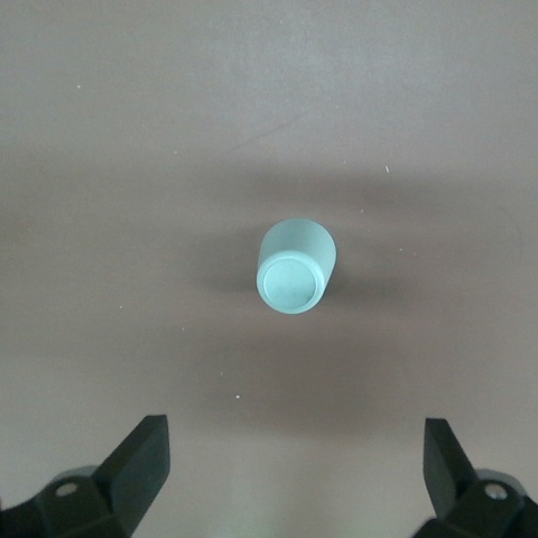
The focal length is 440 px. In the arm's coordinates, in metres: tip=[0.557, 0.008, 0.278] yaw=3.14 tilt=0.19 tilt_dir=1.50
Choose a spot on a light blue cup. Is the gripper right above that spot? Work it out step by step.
Light blue cup: at (298, 252)
Where the gripper would land: (317, 272)
Error right in the image ≈ -0.014 m
Error up in the image ≈ 0.016 m
Image right, in the arm's axes = (cos(yaw), sin(yaw)) = (cos(3.14), sin(3.14)) = (-1.000, 0.002)
Image up, in the arm's axes = (-sin(yaw), cos(yaw)) = (-0.002, -1.000)
Move = error right × image right + error up × image up = -0.014 × (-1.000, 0.002) + 0.016 × (-0.002, -1.000) = (0.014, -0.016) m
Goal = tip + move = (0.557, 0.008) + (0.014, -0.016) = (0.571, -0.008) m
Length of the move = √(0.014² + (-0.016)²) = 0.021 m
Lined up (within 0.02 m)? 0.021 ≥ 0.02, so no
